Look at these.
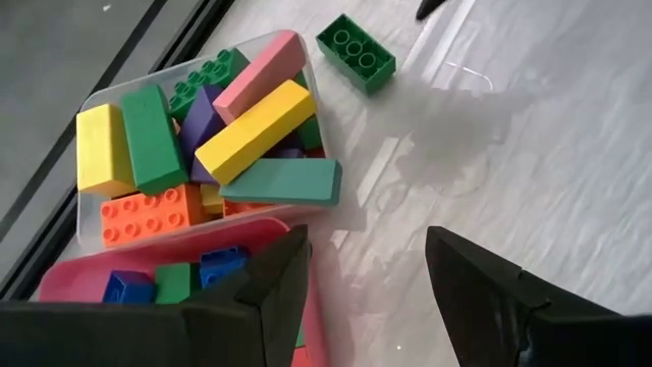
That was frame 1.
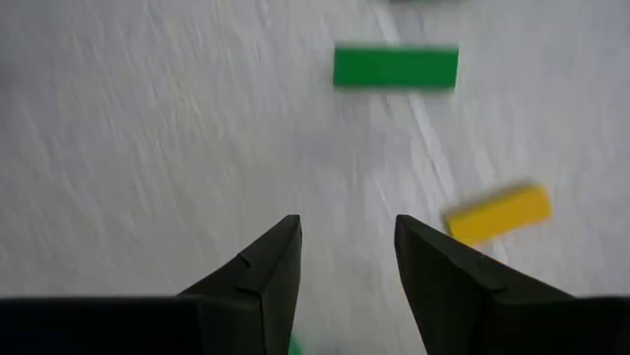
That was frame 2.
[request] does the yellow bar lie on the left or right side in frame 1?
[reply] left
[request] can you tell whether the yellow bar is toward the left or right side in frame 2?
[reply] right
